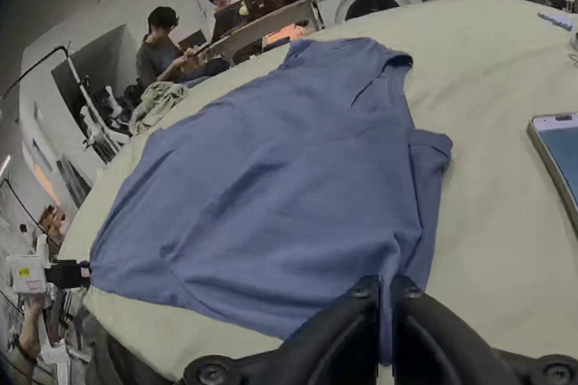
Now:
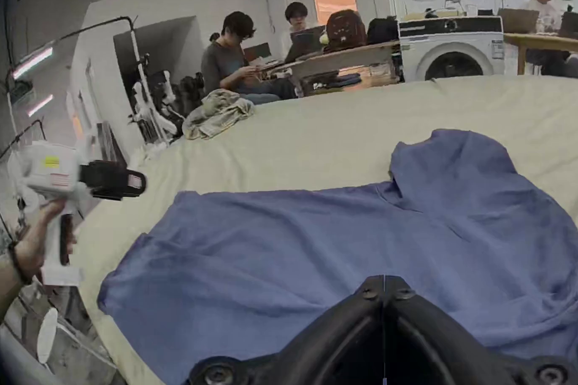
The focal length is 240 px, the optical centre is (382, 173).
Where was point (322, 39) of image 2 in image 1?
[242, 11]
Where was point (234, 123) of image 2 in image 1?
[171, 107]
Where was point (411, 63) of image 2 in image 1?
[329, 13]
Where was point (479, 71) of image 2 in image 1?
[398, 7]
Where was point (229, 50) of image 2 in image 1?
[158, 45]
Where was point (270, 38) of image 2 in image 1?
[202, 24]
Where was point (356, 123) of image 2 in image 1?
[261, 71]
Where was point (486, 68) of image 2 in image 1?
[402, 2]
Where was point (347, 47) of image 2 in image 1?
[266, 12]
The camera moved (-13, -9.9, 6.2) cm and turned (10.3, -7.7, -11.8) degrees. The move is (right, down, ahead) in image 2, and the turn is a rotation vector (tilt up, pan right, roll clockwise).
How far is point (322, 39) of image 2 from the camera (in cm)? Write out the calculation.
In image 1: (242, 11)
Lens distortion: too large to triangulate
Estimated depth ≈ 129.5 cm
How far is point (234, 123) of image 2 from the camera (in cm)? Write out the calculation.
In image 1: (171, 107)
Lens distortion: too large to triangulate
Estimated depth ≈ 85.5 cm
